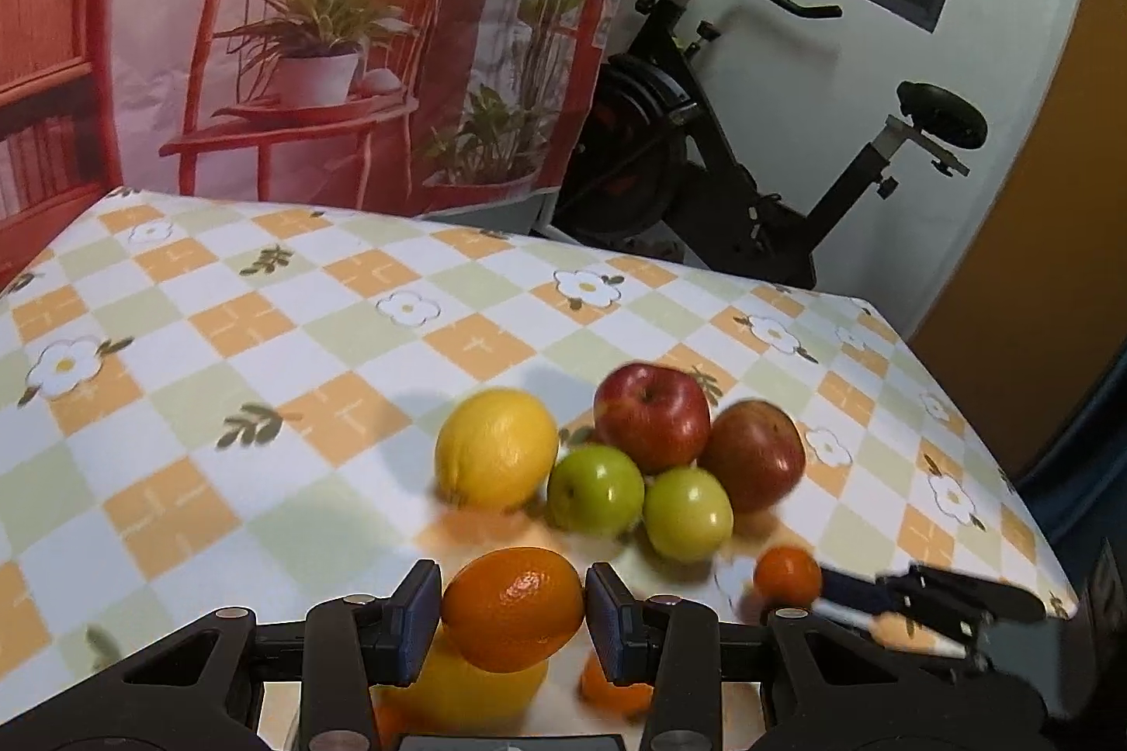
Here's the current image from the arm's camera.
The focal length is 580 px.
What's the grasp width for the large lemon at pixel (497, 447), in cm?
5.6 cm

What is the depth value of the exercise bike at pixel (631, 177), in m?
1.308 m

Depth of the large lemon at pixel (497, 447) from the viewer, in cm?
25.6 cm

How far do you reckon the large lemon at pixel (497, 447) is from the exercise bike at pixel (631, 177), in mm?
1272 mm

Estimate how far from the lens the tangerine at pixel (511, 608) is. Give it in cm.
14.2 cm

